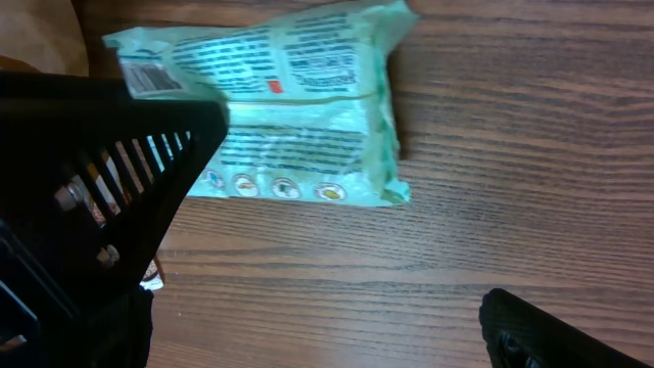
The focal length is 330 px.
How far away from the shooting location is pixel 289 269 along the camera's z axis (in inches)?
7.78

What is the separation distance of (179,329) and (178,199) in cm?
19.0

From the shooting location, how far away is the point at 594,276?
6.06 inches

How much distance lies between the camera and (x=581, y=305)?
163 mm

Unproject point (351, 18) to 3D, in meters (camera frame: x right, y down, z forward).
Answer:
(0.008, -0.049, 0.099)

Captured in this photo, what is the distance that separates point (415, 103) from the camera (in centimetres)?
13.5

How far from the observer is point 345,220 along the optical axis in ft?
0.560

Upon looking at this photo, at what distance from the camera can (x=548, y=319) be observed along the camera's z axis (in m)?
0.072

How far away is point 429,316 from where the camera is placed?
190 mm

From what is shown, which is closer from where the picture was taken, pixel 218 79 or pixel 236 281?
pixel 218 79

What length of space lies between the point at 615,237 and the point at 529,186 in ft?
0.147

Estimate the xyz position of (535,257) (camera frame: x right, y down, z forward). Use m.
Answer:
(0.101, 0.035, 0.156)

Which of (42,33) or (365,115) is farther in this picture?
(42,33)

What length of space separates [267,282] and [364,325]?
66 millimetres

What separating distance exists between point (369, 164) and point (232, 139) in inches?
2.23

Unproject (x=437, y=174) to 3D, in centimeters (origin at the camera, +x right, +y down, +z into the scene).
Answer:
(5.1, -0.4, 14.7)

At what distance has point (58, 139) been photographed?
0.246ft

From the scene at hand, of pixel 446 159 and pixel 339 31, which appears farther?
pixel 446 159

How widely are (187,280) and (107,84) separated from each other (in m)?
0.135

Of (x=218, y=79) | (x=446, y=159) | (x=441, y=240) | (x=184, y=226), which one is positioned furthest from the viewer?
(x=184, y=226)

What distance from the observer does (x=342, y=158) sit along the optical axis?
0.120 meters

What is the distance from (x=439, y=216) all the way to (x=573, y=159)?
5.8cm

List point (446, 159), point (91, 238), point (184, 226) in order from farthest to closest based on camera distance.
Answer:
point (184, 226) > point (446, 159) > point (91, 238)
